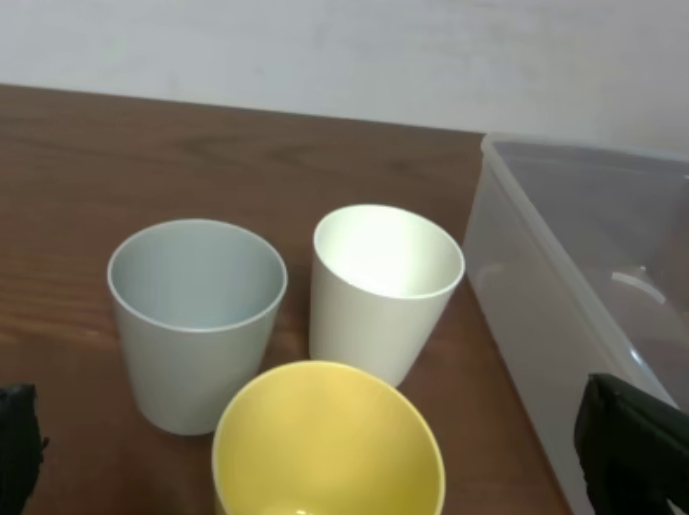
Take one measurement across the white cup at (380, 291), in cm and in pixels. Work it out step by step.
True size ≈ 6.4 cm
Edges: (313, 268), (441, 312)
Apparent size = sqrt((441 - 313)^2 + (312 - 268)^2) = 135 px
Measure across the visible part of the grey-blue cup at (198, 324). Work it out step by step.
True size ≈ 6.9 cm
Edges: (120, 341), (276, 309)
Apparent size = sqrt((276 - 120)^2 + (341 - 309)^2) = 159 px
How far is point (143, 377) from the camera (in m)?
0.252
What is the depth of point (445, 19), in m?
0.557
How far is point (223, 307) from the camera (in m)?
0.298
